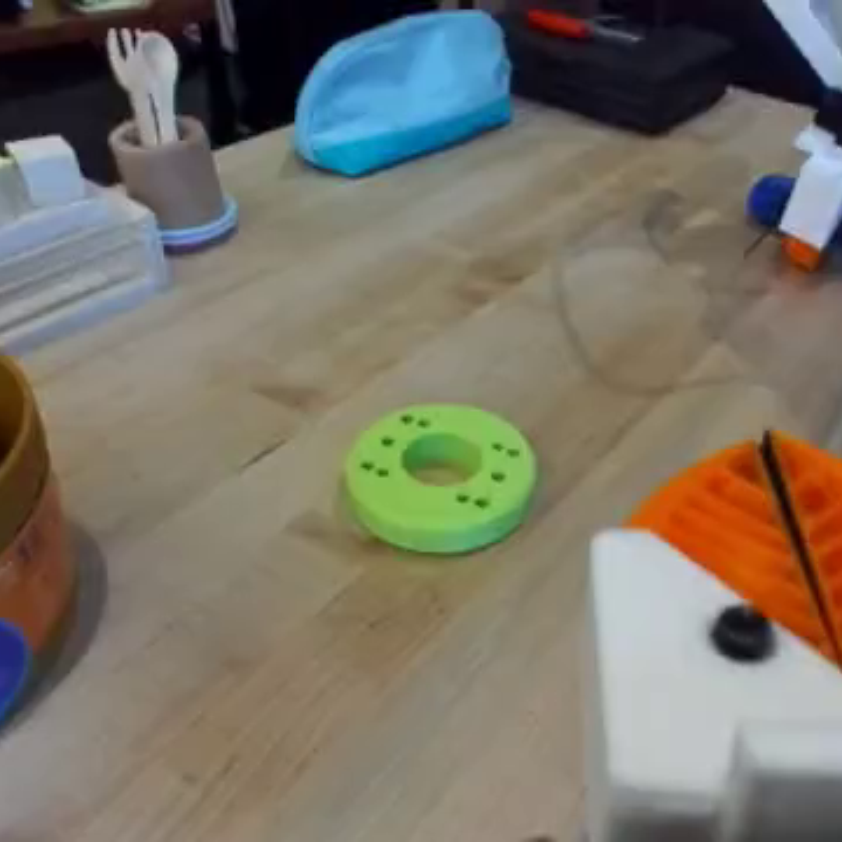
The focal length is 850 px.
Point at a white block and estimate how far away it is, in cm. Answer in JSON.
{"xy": [45, 155], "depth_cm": 48.1}
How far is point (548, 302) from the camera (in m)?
0.556
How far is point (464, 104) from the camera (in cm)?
73.8
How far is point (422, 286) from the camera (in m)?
0.560
